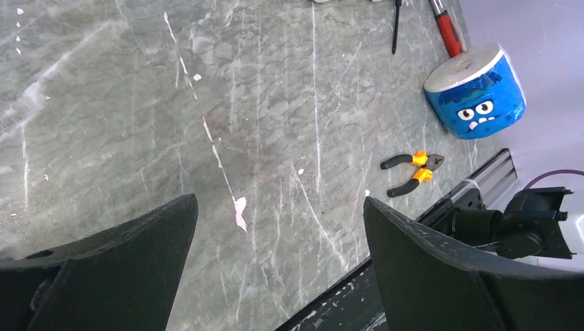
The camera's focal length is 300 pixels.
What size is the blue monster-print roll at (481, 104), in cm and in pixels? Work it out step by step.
True size ~ 13.2 cm
Opposite edges: (457, 56), (495, 132)
Size in pixels = sqrt((495 - 457)**2 + (132 - 56)**2) = 85 px
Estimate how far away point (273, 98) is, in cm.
32.1
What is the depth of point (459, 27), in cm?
58.8
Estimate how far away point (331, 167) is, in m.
0.36
